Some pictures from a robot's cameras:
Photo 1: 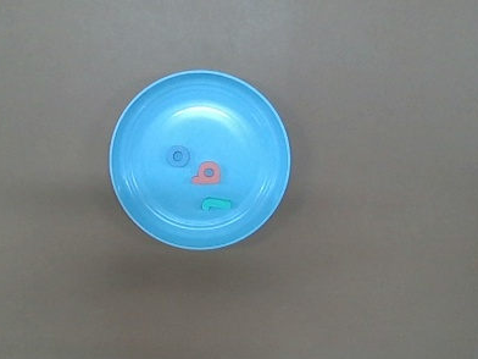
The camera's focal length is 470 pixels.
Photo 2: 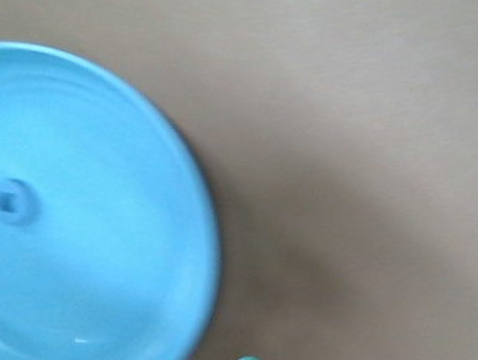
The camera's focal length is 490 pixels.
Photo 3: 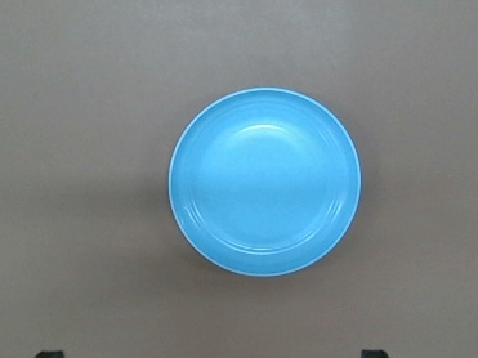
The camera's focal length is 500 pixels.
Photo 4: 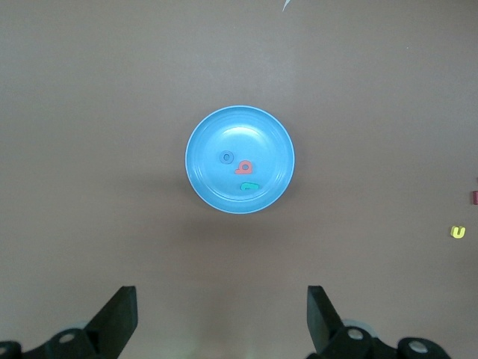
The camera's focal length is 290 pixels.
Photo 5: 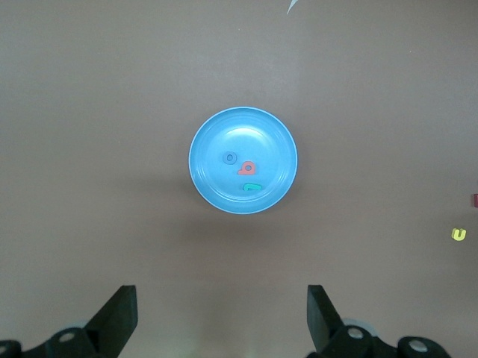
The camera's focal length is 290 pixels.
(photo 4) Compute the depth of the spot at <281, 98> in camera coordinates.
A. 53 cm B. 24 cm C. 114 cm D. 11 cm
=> A.
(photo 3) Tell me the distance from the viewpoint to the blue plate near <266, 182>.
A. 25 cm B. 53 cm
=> B.
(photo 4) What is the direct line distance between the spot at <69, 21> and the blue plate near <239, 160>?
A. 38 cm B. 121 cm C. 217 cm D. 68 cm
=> A.
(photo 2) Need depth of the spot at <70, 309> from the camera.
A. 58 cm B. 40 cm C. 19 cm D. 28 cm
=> D.
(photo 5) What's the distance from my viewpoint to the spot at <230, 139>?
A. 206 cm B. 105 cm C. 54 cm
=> C.
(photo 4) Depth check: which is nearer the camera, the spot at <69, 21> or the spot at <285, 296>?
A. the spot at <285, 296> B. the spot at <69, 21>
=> B.
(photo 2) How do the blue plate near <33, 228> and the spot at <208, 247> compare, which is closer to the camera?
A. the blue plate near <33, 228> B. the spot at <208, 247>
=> B.
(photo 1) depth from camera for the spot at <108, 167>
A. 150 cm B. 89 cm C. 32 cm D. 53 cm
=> D.
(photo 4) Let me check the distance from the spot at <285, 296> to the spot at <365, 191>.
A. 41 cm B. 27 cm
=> B.
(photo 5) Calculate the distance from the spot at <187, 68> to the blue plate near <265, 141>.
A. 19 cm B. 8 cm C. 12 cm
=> A.
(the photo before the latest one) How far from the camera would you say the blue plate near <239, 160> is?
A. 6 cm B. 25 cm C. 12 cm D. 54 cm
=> D.
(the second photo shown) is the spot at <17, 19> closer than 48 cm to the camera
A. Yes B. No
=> A.
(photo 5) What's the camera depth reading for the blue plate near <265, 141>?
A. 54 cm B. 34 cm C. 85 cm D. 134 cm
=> A.
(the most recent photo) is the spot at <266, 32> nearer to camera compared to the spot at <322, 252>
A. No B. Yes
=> B.
